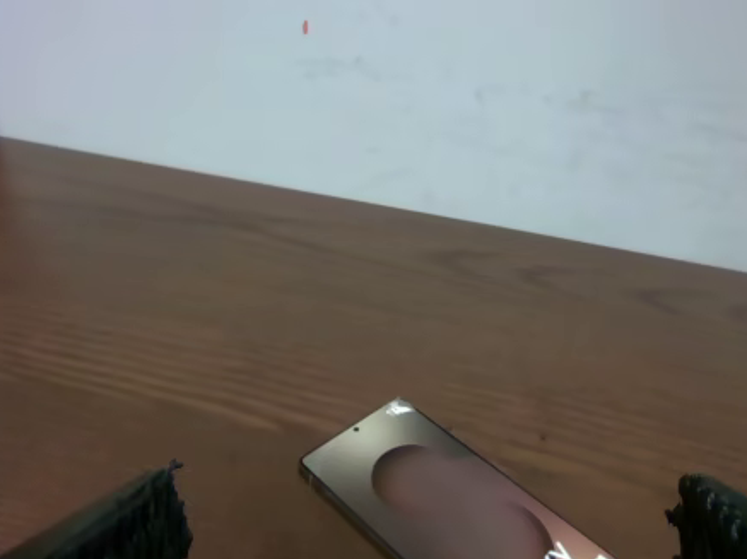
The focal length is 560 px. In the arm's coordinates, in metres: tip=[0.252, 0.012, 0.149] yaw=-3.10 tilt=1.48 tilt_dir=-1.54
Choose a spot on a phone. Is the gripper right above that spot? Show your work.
Phone: at (493, 554)
Where the gripper would land: below the picture
Offset right in the picture ≈ 0.049 m
Offset up in the picture ≈ 0.106 m
Picture right, in the arm's axes = (cos(yaw), sin(yaw)) = (cos(-3.10), sin(-3.10)) = (-0.999, -0.042)
Picture up, in the arm's axes = (-sin(yaw), cos(yaw)) = (0.042, -0.999)
Move = offset right · picture right + offset up · picture up = 0.049 · (-0.999, -0.042) + 0.106 · (0.042, -0.999) = (-0.044, -0.108) m
Target = tip + move = (0.252, 0.012) + (-0.044, -0.108) = (0.208, -0.096) m
Length of the move = √((-0.044)² + (-0.108)²) = 0.117 m
Lined up (within 0.02 m)? 0.117 ≥ 0.02, so no
